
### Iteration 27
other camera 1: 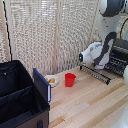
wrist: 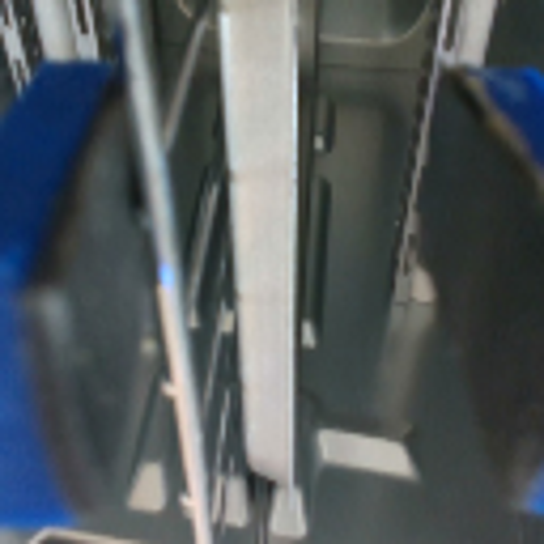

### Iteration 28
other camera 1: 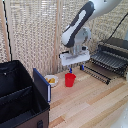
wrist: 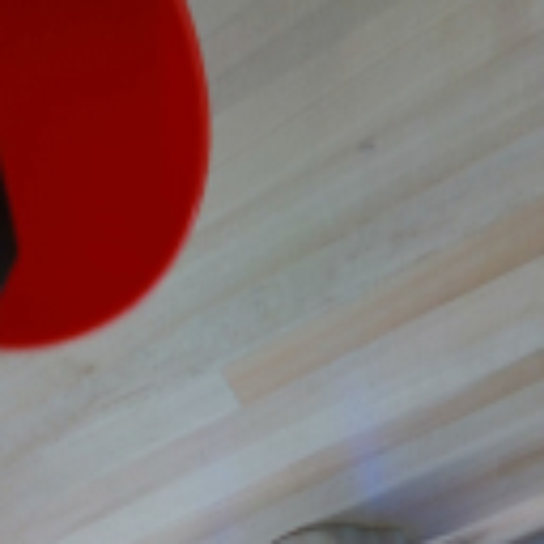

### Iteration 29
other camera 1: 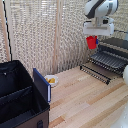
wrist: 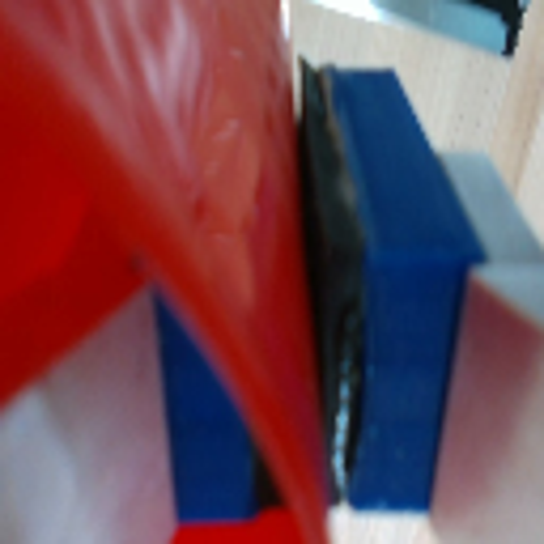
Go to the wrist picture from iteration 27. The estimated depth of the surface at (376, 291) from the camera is 21.4 cm.
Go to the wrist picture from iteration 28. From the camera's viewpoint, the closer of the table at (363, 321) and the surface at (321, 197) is the surface at (321, 197).
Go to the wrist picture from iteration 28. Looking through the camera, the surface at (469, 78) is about 20.2 cm away.
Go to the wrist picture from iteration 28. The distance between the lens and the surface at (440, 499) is 43.3 cm.
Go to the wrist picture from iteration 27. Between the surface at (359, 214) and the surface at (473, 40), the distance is 8.5 cm.
